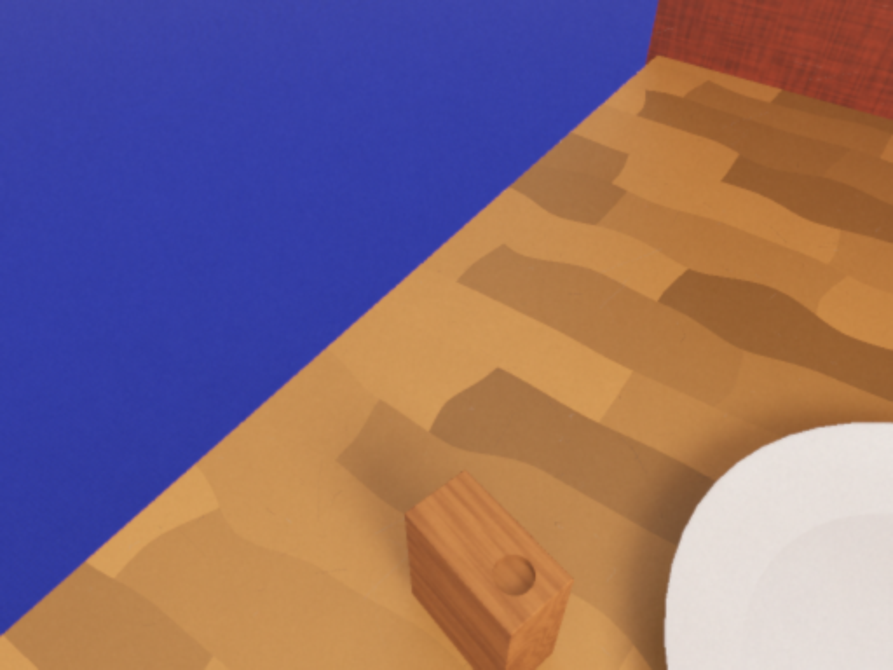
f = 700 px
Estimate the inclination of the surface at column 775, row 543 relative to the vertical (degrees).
70 deg.
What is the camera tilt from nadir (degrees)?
44 deg.
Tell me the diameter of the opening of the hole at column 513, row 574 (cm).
1.7 centimetres.
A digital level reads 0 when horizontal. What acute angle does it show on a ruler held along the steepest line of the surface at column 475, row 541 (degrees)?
0 deg.
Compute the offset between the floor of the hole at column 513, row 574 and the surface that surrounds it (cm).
0.5 centimetres.
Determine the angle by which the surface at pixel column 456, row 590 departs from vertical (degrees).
0 deg.
